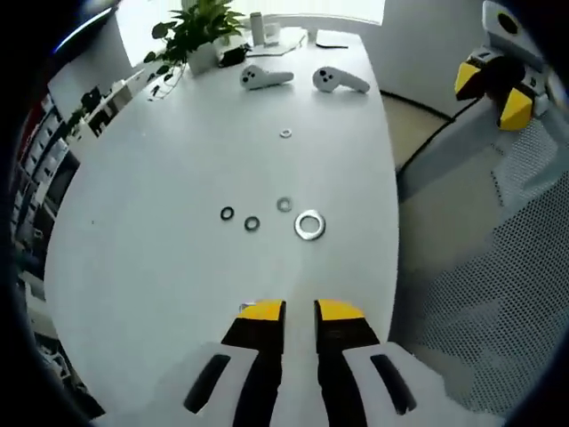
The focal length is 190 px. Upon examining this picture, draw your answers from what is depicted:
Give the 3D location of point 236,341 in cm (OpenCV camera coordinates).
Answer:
(-2.6, 5.4, 6.6)

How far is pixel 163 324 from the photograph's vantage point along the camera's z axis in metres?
0.166

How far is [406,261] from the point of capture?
203mm

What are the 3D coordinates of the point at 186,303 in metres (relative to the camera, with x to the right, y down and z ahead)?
(-0.133, 0.105, 0.181)

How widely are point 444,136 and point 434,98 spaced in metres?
2.176

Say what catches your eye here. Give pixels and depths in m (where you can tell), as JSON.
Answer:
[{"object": "grey mesh chair", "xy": [480, 267]}, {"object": "white table", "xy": [160, 178], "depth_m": 0.270}, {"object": "large silver washer", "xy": [309, 224], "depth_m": 0.222}, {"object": "potted plant", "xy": [200, 27]}]

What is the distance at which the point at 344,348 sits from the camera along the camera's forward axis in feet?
0.209

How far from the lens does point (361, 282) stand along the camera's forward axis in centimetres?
18.9

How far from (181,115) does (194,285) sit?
1.371 feet

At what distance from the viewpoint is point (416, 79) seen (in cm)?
130.0

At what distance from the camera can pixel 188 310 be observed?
17.7 centimetres

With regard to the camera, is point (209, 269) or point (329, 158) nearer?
point (209, 269)

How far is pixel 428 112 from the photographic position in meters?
1.538

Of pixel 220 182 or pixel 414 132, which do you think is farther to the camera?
pixel 414 132

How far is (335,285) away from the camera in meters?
0.189

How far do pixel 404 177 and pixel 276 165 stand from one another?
192mm

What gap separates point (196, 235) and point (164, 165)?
182 millimetres
